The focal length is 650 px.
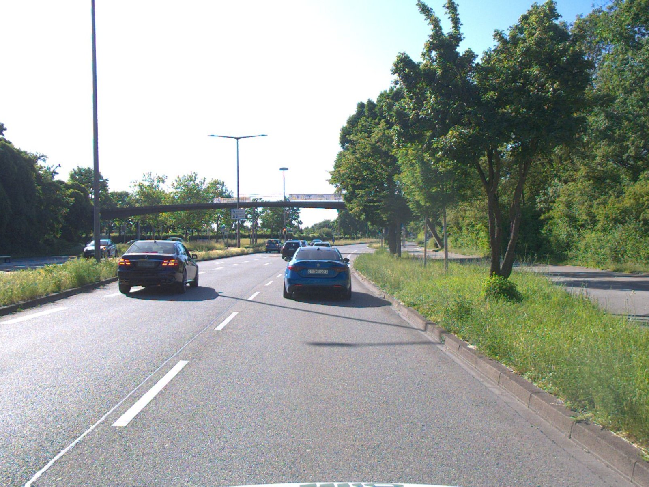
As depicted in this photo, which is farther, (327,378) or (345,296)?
(345,296)

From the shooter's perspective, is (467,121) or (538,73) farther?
(467,121)

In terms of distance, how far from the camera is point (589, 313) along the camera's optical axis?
10099mm

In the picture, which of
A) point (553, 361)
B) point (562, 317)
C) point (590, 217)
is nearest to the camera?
point (553, 361)

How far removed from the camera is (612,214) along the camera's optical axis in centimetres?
2810

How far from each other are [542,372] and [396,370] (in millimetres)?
1901

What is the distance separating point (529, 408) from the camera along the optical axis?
6.40m

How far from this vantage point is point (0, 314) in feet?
41.2

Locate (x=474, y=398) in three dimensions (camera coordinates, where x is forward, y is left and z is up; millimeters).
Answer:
(6723, -1533, -1513)

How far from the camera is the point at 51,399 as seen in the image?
21.2 ft

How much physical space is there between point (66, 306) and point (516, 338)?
1080 centimetres

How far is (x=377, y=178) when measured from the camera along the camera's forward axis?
166 feet

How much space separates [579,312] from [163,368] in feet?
22.3

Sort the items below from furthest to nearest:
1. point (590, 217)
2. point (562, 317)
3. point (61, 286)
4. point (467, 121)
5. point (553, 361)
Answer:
point (590, 217) > point (61, 286) > point (467, 121) > point (562, 317) > point (553, 361)

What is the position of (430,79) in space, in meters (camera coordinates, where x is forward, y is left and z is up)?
(13.02, -2.10, 3.10)

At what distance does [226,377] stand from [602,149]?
3137 centimetres

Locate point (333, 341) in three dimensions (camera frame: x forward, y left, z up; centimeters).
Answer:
(1041, -14, -149)

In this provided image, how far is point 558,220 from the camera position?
115 feet

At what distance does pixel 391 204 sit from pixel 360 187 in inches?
270

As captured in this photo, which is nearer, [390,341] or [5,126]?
[390,341]

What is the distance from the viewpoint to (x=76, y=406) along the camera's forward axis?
6.18 metres

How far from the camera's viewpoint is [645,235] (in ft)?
86.0

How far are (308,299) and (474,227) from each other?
42.0 meters
